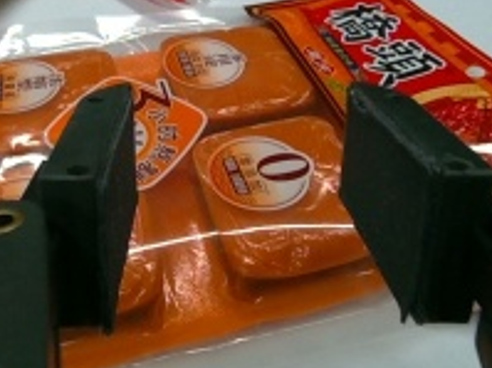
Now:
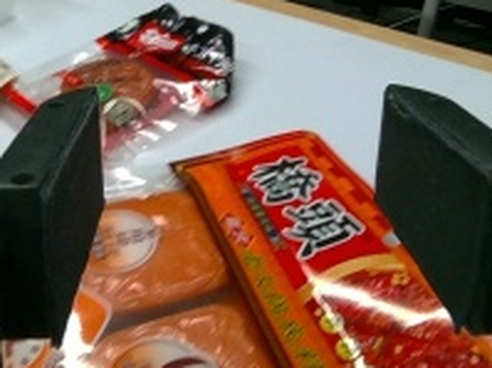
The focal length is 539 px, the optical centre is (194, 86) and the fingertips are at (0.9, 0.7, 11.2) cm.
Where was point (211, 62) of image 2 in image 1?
out of view
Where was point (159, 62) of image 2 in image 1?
out of view
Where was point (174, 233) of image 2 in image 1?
[260, 59]
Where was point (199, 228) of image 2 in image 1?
[284, 56]
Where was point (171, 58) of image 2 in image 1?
out of view
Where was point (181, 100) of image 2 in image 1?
out of view
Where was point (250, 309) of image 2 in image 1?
[340, 121]
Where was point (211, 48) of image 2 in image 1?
out of view
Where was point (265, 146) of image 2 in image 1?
out of view
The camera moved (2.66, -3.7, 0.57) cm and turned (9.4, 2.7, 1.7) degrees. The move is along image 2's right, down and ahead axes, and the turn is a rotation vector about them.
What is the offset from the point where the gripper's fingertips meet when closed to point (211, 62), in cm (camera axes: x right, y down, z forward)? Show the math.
In image 1: out of view, so can't triangulate
Depth by eye ≈ 36.7 cm
Right of the camera = (x - centre x) * depth / focal length = (211 - 194) * 36.7 / 539 = 1.2 cm
Down from the camera = (y - centre y) * depth / focal length = (62 - 86) * 36.7 / 539 = -1.6 cm
From the fingertips = (right, down, depth) - fingertips = (1.2, -1.6, 36.7) - (0.9, 0.7, 11.2) = (0.3, -2.3, 25.5) cm
Between the fingers? no
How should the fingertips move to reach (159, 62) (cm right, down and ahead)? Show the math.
In image 1: out of view, so can't triangulate
Depth by eye ≈ 36.5 cm
Right of the camera = (x - centre x) * depth / focal length = (159 - 194) * 36.5 / 539 = -2.4 cm
Down from the camera = (y - centre y) * depth / focal length = (62 - 86) * 36.5 / 539 = -1.6 cm
From the fingertips = (right, down, depth) - fingertips = (-2.4, -1.6, 36.5) - (0.9, 0.7, 11.2) = (-3.3, -2.3, 25.3) cm
Between the fingers? no
